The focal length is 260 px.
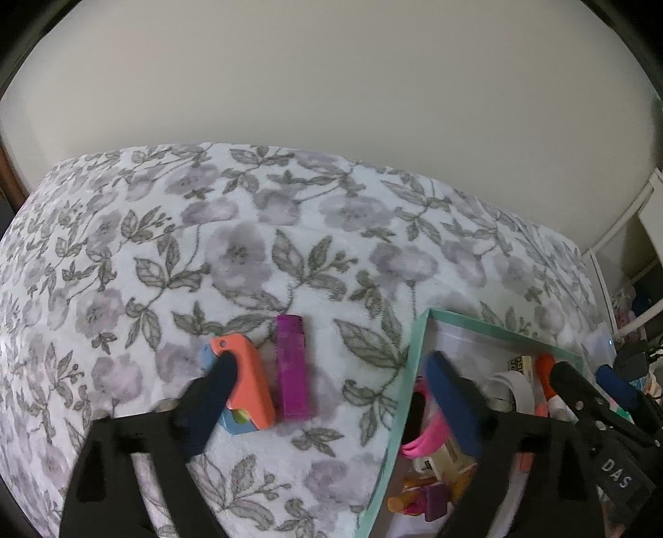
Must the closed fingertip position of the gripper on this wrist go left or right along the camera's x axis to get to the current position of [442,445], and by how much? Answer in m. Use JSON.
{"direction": "right", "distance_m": 0.070}

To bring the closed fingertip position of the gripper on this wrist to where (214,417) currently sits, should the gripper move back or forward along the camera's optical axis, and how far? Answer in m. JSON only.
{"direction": "back", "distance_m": 0.055}

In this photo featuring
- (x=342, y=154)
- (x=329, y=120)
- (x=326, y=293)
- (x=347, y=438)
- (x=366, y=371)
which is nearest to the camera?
(x=347, y=438)

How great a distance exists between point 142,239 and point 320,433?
0.862 ft

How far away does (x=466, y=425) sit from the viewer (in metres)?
0.068

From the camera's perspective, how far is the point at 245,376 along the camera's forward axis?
0.509ft

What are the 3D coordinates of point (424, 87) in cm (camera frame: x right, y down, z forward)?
(11.6, -24.4, 23.0)

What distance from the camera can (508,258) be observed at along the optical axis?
267 mm

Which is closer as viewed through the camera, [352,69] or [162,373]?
[162,373]

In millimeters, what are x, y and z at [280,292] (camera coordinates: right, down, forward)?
(-42, 7, 212)

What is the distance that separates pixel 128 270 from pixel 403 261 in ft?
0.929

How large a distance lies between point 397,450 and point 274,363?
0.109m

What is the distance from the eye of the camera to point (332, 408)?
17.2cm

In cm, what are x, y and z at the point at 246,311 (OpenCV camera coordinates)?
(-6.9, 2.2, 20.1)

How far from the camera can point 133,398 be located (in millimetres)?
148

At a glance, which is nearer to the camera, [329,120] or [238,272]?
[238,272]

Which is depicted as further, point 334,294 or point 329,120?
point 329,120

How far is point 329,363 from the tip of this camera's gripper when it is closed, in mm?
63

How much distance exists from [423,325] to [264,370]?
123 mm

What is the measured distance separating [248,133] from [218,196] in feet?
0.456

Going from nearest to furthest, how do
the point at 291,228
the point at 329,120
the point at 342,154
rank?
the point at 291,228 < the point at 329,120 < the point at 342,154

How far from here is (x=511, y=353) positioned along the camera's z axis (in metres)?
0.200

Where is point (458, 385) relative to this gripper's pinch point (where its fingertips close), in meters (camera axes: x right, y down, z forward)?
(0.047, 0.003, -0.051)

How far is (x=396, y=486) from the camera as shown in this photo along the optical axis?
141mm

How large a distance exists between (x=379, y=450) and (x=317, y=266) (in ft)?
0.534

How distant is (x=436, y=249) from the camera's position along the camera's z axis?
25.6 cm

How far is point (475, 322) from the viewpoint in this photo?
0.186 meters
